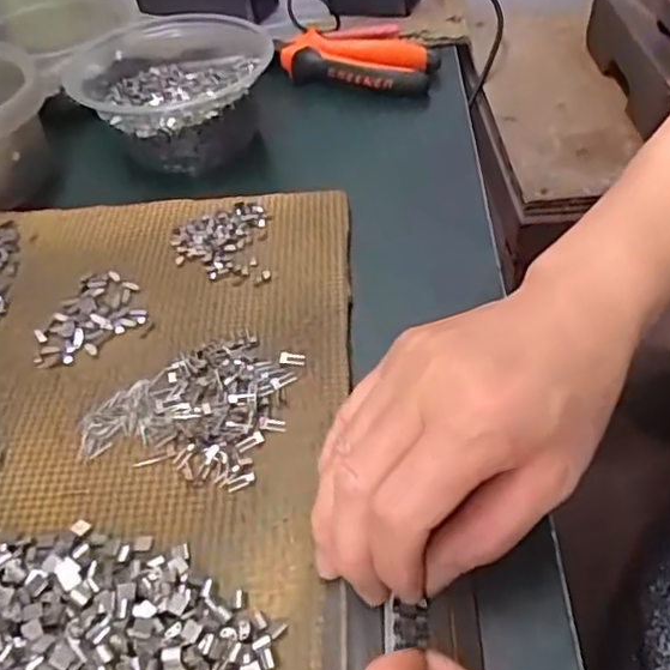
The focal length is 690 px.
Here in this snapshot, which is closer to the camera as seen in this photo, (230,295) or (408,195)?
(230,295)

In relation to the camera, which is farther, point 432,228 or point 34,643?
point 432,228

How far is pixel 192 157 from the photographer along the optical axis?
461mm

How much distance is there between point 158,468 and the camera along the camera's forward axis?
30.7 cm

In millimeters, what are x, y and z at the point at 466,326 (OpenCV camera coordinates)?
(49, -3, 249)

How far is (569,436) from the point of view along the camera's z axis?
9.04 inches

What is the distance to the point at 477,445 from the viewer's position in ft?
0.71

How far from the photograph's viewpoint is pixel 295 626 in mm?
257

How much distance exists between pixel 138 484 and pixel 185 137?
0.785 feet

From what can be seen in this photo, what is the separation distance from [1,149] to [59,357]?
15.8 centimetres

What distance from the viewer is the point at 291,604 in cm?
26.4

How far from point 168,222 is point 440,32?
30.5 centimetres

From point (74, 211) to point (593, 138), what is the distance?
366 millimetres

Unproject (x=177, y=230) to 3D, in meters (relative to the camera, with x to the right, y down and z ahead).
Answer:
(-0.093, -0.062, 0.411)

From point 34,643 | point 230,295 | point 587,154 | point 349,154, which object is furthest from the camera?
point 349,154

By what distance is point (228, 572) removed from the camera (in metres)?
0.28

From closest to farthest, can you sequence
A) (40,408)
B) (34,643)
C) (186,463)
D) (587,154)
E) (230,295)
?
(34,643)
(186,463)
(40,408)
(230,295)
(587,154)

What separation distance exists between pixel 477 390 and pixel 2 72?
410 mm

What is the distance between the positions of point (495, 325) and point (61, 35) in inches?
19.21

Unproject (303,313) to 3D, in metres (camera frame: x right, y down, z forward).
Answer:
(-0.016, -0.012, 0.361)

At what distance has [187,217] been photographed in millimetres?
420

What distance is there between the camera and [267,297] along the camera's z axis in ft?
1.22

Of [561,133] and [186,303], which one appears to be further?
[561,133]
